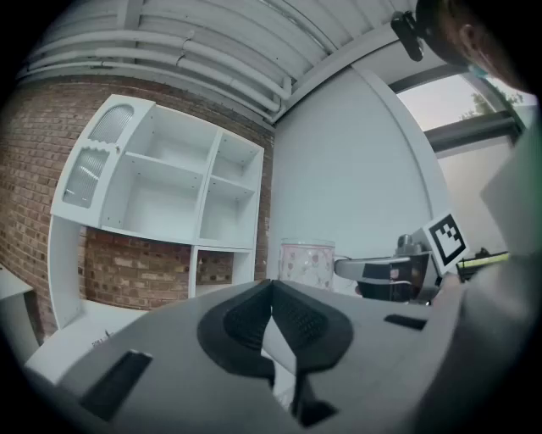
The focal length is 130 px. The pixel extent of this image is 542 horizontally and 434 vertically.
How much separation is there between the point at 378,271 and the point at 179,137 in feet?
3.502

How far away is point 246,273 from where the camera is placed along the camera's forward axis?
64.5cm

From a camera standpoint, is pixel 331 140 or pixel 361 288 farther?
pixel 331 140

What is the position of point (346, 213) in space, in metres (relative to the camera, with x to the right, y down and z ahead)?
(0.425, -0.022, 0.661)

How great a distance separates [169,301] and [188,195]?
678mm

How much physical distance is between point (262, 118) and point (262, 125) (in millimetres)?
117

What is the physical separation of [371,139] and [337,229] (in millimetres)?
590

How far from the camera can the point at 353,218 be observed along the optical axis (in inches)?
24.74

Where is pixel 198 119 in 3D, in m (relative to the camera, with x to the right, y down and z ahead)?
(-0.405, -0.541, 0.553)

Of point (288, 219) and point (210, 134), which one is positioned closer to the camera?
point (210, 134)

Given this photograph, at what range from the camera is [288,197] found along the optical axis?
3.379 ft

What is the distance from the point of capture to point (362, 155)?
62.1cm

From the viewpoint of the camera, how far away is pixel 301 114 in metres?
1.098

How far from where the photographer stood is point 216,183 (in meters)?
0.636

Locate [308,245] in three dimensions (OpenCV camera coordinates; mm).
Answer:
(48, 37, 160)

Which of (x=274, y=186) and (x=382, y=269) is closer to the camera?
(x=382, y=269)

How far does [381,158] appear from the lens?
0.538 metres

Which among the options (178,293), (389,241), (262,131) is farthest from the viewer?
(262,131)

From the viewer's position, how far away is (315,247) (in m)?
0.159

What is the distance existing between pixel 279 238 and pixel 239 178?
1.879 feet

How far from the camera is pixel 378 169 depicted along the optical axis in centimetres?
54.7

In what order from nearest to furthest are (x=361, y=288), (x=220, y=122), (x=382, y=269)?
(x=382, y=269) < (x=361, y=288) < (x=220, y=122)

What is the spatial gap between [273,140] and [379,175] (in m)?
1.209
